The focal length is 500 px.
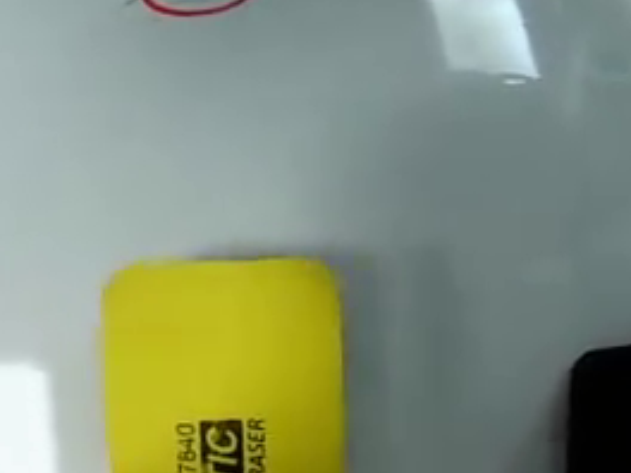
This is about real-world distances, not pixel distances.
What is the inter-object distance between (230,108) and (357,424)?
91 mm

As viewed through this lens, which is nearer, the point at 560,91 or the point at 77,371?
the point at 77,371

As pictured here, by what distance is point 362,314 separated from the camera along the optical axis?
130mm

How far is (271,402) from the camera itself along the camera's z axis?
0.297 feet

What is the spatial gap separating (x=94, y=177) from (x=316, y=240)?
61 mm

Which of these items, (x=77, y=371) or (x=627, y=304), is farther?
(x=627, y=304)

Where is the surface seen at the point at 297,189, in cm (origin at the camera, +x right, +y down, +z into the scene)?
(-0.5, -1.2, 13.4)

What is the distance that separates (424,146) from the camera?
143 mm

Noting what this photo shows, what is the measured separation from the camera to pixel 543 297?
0.142 m

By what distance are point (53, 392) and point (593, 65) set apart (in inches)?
8.35

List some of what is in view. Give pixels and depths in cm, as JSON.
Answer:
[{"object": "yellow eraser", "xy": [225, 412], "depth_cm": 8.8}]

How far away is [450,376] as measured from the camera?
0.432 ft

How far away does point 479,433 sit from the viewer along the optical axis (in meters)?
0.130

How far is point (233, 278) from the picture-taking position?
0.096m

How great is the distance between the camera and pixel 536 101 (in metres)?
0.155

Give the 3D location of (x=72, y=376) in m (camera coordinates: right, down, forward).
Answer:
(-0.061, 0.035, 0.114)

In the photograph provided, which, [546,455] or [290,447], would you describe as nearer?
[290,447]

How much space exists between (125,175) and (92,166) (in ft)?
0.033
